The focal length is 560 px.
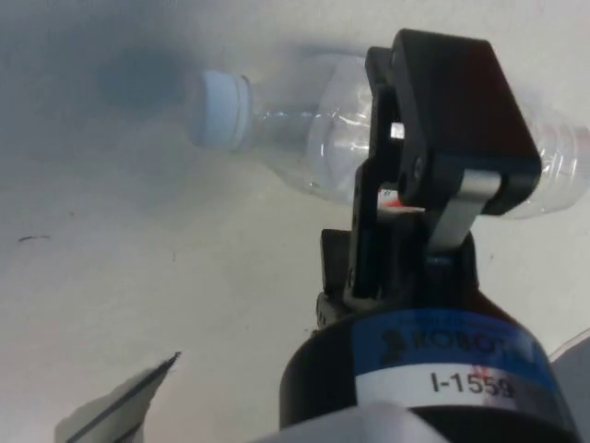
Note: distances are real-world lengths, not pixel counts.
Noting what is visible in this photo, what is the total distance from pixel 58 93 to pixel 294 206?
0.147 m

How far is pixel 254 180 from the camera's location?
31.5 centimetres

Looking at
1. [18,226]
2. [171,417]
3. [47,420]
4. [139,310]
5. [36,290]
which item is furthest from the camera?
[171,417]

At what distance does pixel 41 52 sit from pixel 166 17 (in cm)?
5.2

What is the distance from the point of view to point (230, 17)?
24.4 cm

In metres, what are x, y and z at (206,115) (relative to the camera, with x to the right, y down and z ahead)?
(-0.037, -0.047, 0.226)

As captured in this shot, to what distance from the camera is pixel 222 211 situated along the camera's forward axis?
325 mm

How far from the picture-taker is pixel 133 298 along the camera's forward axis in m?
0.354

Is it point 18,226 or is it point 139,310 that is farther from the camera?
point 139,310

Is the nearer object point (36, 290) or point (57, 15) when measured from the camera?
point (57, 15)

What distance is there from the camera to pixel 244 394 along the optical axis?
49.0cm

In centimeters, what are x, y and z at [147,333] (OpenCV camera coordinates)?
(-10.2, 6.9, 38.4)

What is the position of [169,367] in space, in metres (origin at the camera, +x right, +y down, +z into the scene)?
(-0.096, 0.102, 0.422)

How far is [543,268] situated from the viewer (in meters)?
0.501

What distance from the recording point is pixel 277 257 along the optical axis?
0.371 m

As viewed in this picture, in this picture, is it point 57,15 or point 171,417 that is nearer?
point 57,15

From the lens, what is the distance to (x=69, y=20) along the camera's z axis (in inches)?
8.83

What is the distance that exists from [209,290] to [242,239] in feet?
0.159

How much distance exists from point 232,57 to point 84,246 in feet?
0.444

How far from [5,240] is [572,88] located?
336 millimetres

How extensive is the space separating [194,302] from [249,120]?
17.8 centimetres

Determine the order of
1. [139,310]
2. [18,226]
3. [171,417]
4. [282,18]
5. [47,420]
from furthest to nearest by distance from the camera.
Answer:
[171,417] → [47,420] → [139,310] → [18,226] → [282,18]

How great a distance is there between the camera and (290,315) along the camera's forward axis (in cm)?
42.5
